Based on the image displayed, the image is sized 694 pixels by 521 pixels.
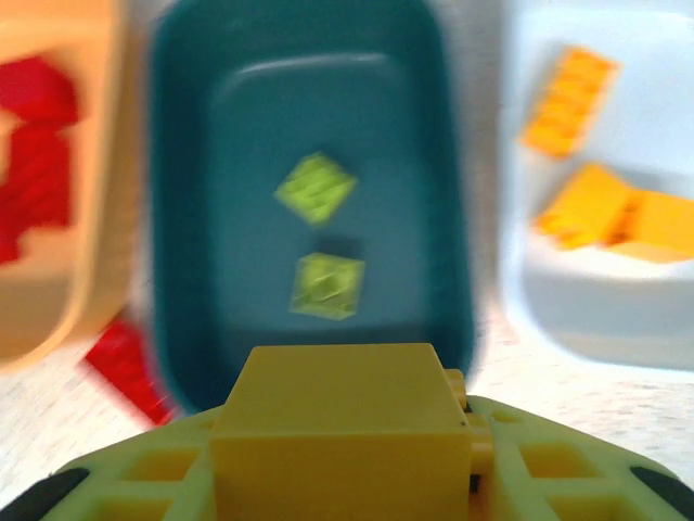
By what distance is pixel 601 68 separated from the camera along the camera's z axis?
0.258 meters

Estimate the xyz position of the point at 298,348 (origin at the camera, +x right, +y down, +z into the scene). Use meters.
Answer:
(-0.010, 0.017, 0.088)

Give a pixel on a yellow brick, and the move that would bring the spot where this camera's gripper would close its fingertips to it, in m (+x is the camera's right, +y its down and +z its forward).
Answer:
(341, 410), offset (-0.003, -0.012, -0.028)

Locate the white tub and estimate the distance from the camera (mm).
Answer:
(585, 309), 263 mm

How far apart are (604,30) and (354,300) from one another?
243 mm

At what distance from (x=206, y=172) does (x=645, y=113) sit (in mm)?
289

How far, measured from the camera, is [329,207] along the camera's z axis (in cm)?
25.7

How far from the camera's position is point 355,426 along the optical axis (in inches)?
2.40

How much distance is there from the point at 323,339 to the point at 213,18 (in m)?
0.200

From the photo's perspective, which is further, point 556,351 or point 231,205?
point 231,205

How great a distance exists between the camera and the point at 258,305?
0.271 m

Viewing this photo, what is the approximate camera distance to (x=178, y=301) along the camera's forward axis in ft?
0.761

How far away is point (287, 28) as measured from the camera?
0.860 ft

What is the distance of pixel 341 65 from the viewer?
11.20 inches

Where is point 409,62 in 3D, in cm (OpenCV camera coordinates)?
(3.9, -12.8, 26.8)

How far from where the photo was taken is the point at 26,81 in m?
0.259

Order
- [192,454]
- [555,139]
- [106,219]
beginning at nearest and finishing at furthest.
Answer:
[192,454], [106,219], [555,139]

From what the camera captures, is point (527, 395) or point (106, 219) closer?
point (106, 219)

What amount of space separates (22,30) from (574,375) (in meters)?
0.435
